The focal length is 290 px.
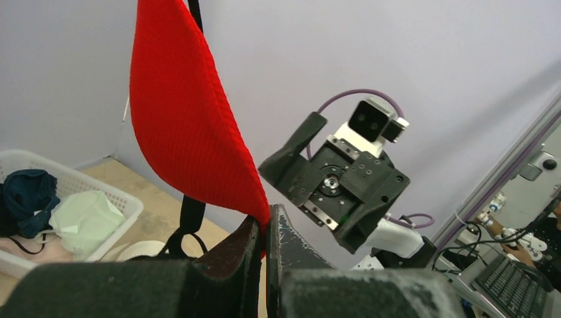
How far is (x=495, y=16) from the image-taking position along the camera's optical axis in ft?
1.953

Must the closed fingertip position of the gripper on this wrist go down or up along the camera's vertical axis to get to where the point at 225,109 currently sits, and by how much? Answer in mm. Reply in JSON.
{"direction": "up", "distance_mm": 46}

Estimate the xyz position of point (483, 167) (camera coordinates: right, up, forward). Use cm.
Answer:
(48.1, -1.5, 68.2)

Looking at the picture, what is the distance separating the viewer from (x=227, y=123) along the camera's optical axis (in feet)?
0.369

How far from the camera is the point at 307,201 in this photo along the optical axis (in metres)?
0.324

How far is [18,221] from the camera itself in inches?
22.74

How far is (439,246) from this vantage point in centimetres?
73.7

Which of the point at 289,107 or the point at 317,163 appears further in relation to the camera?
the point at 289,107

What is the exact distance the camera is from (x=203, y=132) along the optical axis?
11.6cm

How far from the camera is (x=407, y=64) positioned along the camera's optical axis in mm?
668

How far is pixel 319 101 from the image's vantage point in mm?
753

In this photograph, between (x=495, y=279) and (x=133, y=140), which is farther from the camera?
(x=133, y=140)

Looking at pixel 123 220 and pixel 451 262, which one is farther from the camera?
pixel 451 262

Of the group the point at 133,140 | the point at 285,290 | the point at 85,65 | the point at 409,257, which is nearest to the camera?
the point at 285,290

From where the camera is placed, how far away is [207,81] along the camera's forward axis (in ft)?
0.356

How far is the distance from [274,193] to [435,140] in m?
0.463

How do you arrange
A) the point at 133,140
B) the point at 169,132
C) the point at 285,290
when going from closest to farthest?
the point at 285,290, the point at 169,132, the point at 133,140

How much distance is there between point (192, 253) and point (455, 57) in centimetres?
82.5

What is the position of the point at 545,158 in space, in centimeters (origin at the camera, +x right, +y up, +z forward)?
(56.2, 0.7, 60.6)

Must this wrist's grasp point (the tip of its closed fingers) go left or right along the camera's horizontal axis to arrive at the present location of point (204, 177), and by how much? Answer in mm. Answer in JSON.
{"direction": "left", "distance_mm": 28}

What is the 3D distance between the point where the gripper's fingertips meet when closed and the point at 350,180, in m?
0.186

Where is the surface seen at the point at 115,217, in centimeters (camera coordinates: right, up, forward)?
(-41.9, -13.8, 69.7)

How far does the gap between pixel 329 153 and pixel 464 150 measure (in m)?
0.511

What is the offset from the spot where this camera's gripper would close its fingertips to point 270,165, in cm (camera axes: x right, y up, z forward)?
(-0.6, 2.1, 12.9)

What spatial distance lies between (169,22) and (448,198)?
78.9 cm

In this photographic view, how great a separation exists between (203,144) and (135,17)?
875 mm
